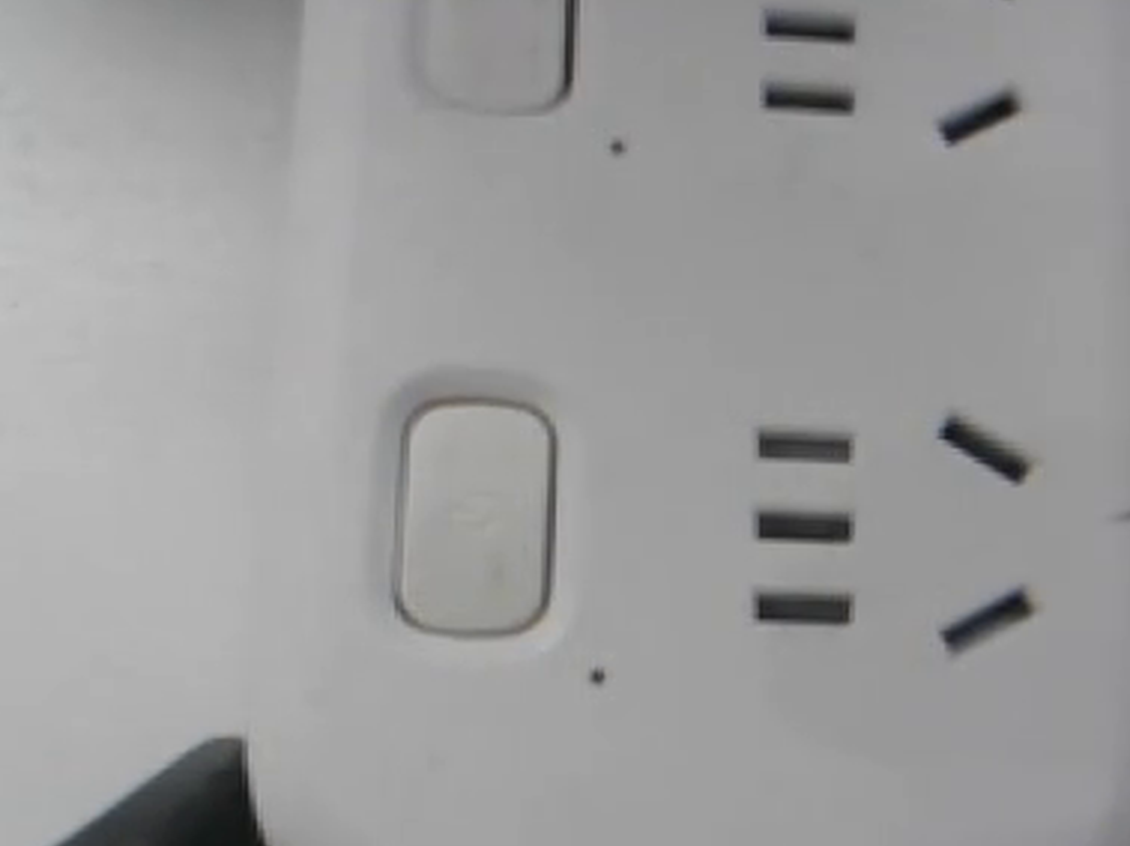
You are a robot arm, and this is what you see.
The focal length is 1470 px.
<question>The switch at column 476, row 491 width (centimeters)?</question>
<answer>1 cm</answer>
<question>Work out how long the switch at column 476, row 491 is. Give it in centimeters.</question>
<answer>2 cm</answer>
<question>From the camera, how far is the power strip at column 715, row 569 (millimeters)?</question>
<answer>108 mm</answer>
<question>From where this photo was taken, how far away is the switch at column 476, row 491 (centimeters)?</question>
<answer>11 cm</answer>
